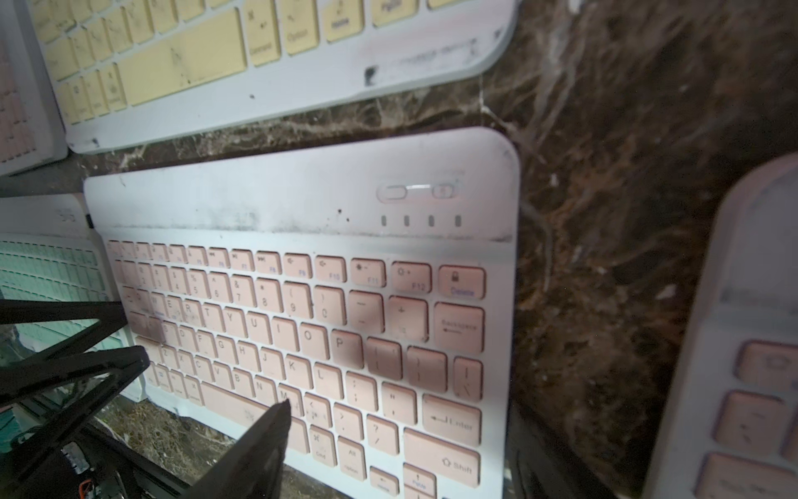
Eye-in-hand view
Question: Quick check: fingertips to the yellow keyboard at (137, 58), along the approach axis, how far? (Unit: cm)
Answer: 8.8 centimeters

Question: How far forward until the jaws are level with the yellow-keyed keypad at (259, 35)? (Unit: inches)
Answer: 2.2 inches

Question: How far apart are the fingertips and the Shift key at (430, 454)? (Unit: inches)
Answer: 0.9 inches

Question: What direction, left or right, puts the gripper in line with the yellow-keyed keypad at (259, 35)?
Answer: left

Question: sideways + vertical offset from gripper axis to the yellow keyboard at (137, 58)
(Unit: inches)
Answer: left by 4.7 inches, up by 4.2 inches

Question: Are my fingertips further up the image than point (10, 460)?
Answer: yes

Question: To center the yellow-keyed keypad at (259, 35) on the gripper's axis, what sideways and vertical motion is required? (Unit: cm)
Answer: left by 4.8 centimeters, up by 10.9 centimeters

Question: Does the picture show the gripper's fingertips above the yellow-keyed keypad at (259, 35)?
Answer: no

